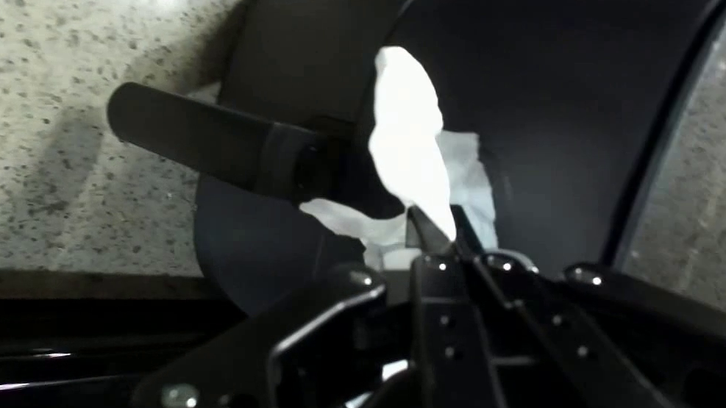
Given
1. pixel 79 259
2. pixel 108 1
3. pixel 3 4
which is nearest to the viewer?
pixel 3 4

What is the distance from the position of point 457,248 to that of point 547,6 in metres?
0.114

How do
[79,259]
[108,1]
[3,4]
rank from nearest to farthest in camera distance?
[3,4]
[108,1]
[79,259]

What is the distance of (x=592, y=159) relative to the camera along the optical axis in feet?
0.585

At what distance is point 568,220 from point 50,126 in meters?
0.283

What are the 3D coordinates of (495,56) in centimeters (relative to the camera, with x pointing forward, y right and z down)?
(21.1, 5.1, -5.8)

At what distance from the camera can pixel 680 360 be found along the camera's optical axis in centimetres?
10.7

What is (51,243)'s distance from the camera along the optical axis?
1.059 ft

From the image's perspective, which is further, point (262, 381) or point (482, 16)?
point (482, 16)

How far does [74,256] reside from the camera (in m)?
0.334

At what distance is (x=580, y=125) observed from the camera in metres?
0.183

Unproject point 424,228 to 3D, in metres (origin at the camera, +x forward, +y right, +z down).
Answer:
(0.150, 0.017, 0.007)

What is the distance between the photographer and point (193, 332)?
1.161ft

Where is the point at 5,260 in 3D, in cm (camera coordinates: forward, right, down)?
(30.9, -20.9, 3.3)

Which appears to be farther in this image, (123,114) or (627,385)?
(123,114)

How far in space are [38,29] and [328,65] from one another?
0.536ft

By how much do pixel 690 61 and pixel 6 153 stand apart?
0.326 metres

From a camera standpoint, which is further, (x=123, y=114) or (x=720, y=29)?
(x=123, y=114)

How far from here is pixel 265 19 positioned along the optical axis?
33.2 centimetres

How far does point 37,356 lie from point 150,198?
0.380 ft

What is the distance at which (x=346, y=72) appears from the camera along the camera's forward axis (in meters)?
0.267

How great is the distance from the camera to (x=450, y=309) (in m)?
0.102

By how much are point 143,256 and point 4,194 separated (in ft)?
0.307
